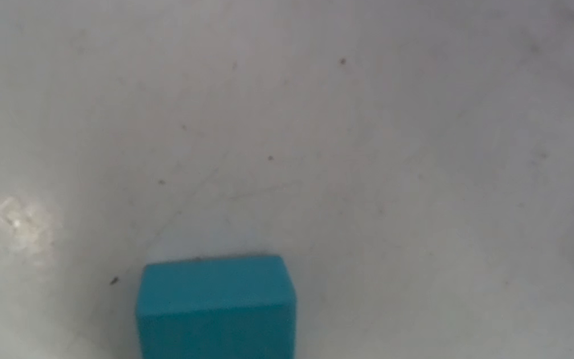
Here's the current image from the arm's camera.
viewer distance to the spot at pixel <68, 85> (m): 0.058
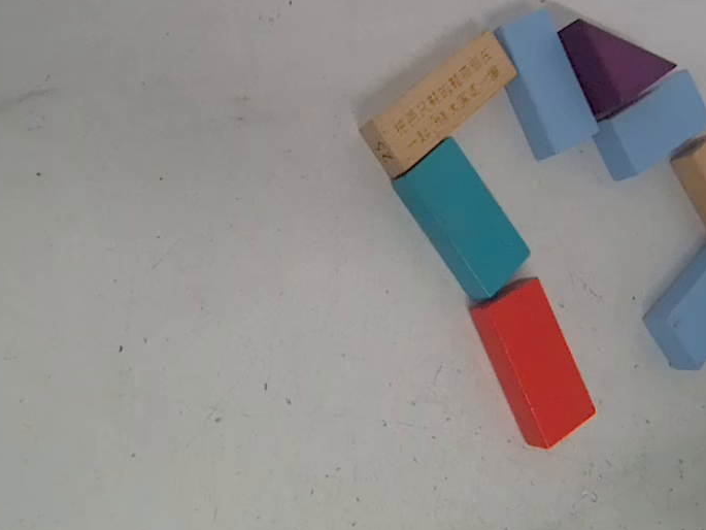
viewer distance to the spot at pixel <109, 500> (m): 0.241
